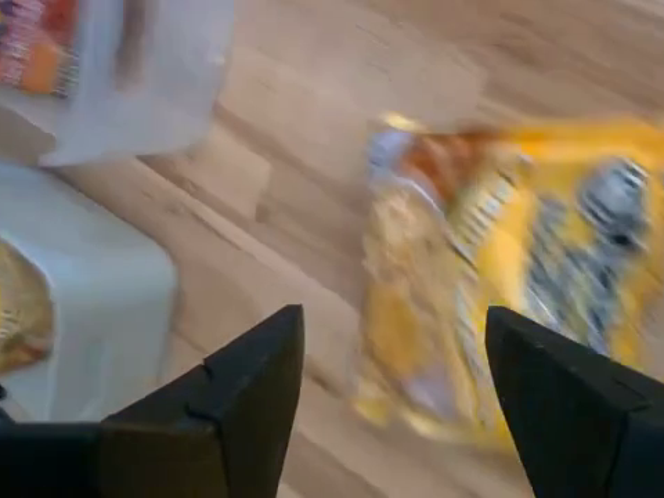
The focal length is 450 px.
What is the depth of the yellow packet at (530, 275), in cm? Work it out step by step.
True size: about 10.4 cm
Endpoints: (364, 265), (661, 284)
Size in pixels = sqrt((661 - 364)^2 + (284 - 265)^2) = 298 px
Depth = focal length * true size / size in pixels = 450 * 10.4 / 298 = 15.7 cm
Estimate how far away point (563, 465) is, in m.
0.07
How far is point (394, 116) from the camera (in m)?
0.20
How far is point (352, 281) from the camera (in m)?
0.23
